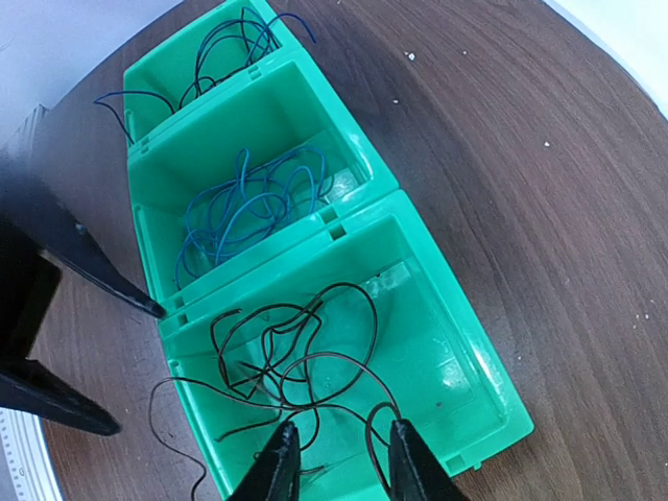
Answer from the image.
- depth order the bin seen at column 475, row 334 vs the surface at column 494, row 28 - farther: the surface at column 494, row 28
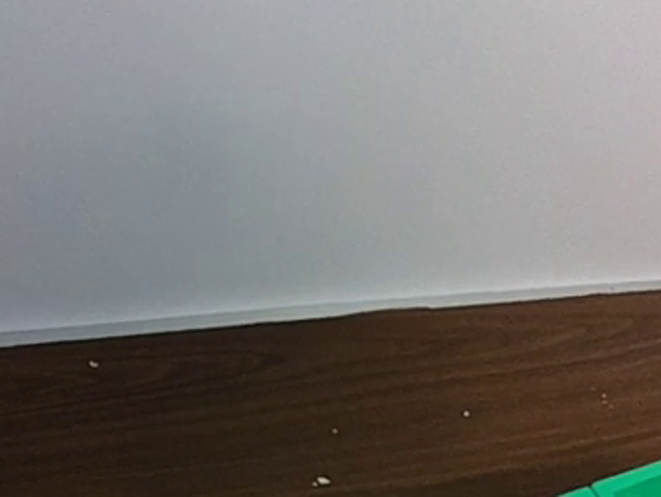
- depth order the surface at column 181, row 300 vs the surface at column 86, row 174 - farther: the surface at column 181, row 300
